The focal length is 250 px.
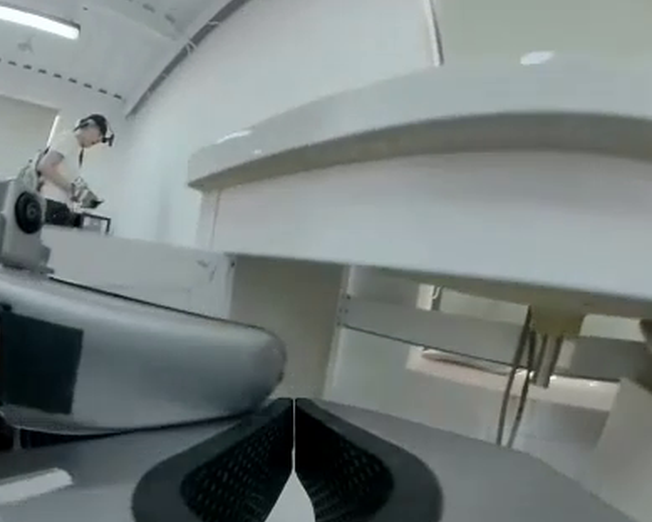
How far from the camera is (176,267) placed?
283 millimetres

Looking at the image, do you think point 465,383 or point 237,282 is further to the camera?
point 465,383

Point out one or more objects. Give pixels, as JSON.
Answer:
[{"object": "drain pipe", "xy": [553, 360]}]

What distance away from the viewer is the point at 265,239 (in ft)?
0.91

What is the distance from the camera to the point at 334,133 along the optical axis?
0.20 m

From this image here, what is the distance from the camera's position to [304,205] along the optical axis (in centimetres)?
25.1

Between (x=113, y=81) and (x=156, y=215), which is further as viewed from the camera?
(x=113, y=81)

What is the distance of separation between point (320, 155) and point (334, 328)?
53.6 centimetres

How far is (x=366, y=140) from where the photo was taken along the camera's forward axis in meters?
0.19

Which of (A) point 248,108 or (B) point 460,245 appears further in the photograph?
(A) point 248,108

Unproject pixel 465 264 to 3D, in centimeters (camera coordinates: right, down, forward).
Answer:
(9.9, 0.2, 17.2)

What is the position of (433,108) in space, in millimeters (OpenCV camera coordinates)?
(75, -104, 155)

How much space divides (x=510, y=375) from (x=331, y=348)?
43.9cm

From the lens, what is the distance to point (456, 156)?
0.17 meters

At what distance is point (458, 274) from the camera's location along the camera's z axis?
0.17 meters

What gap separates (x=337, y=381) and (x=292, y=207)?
0.62 meters

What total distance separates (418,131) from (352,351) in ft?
2.08

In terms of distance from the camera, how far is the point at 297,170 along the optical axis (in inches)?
9.97
